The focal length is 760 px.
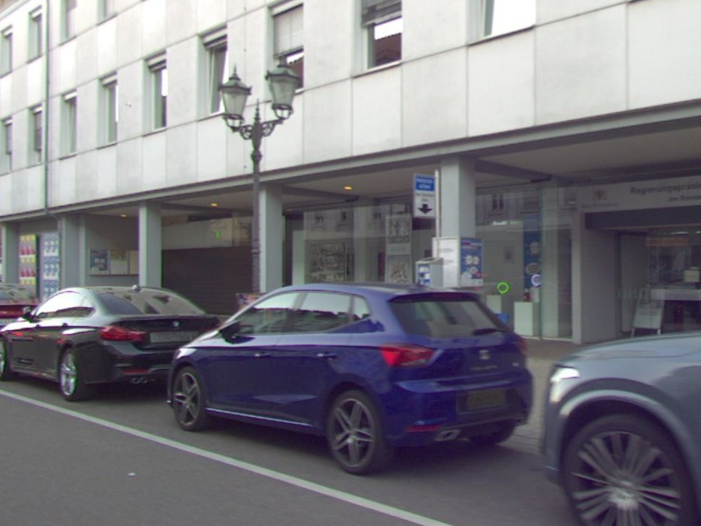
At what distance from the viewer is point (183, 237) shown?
28.3 meters

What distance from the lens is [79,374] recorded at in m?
9.80

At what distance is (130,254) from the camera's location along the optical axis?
29.4 meters

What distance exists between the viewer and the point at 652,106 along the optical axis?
10.2m

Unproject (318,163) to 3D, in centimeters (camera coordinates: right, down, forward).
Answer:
(-61, -203, 1633)

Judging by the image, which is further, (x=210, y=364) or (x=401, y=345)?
(x=210, y=364)

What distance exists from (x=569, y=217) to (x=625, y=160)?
109 inches

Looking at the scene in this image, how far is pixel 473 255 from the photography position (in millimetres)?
13684

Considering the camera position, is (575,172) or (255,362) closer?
(255,362)

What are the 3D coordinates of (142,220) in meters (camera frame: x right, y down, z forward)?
(-7.36, -1.52, 29.47)

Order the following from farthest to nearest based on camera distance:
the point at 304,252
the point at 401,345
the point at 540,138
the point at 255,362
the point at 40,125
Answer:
the point at 40,125, the point at 304,252, the point at 540,138, the point at 255,362, the point at 401,345

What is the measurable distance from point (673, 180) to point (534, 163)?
260cm

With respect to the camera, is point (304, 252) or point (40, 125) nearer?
point (304, 252)

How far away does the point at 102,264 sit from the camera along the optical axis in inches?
1133

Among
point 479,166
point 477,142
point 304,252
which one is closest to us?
point 477,142

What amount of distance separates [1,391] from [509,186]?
1063 centimetres

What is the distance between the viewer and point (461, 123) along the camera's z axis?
13.1 meters

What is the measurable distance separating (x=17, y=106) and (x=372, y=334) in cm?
2900

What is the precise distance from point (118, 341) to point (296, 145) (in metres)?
8.31

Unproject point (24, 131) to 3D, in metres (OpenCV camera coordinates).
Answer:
(-11.85, -4.77, 30.76)

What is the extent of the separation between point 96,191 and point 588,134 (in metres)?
18.2

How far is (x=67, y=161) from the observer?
2738cm

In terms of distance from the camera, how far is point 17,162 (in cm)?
3119
